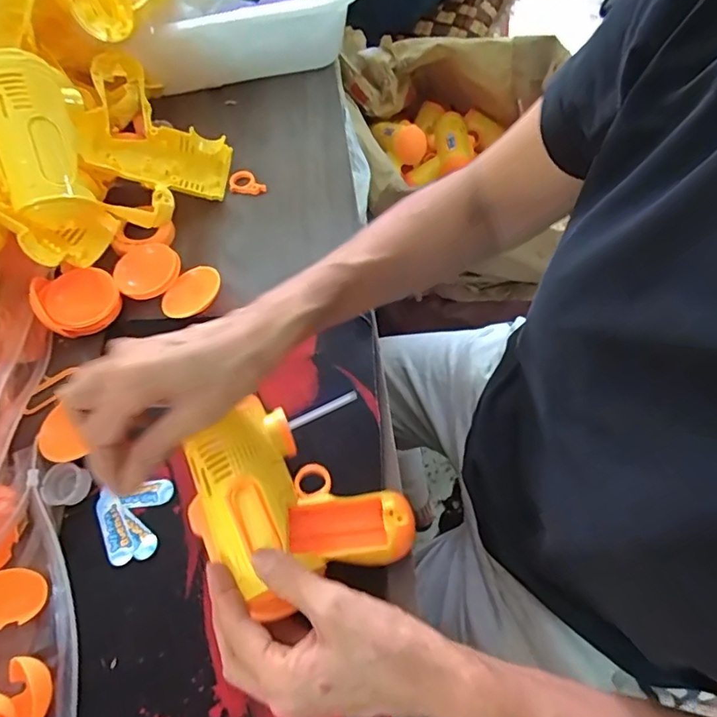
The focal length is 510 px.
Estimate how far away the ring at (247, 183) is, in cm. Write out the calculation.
Edge pixels: (228, 182), (266, 186)
Actual size ≈ 3.9 cm
Apparent size = √((266 − 228)² + (186 − 182)²) = 38 px
Distance = focal length × actual size ÷ apparent size = 510 × 3.9 ÷ 38 = 52.3 cm
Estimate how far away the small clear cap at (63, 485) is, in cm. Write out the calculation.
Edge pixels: (40, 484), (92, 484)
Actual size ≈ 3.9 cm
Apparent size = 92 − 40 = 52 px
Distance = focal length × actual size ÷ apparent size = 510 × 3.9 ÷ 52 = 38.2 cm
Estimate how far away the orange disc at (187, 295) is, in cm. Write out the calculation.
Edge pixels: (212, 267), (170, 318)
Actual size ≈ 5.8 cm
Apparent size = √((212 − 170)² + (318 − 267)²) = 66 px
Distance = focal length × actual size ÷ apparent size = 510 × 5.8 ÷ 66 = 44.8 cm
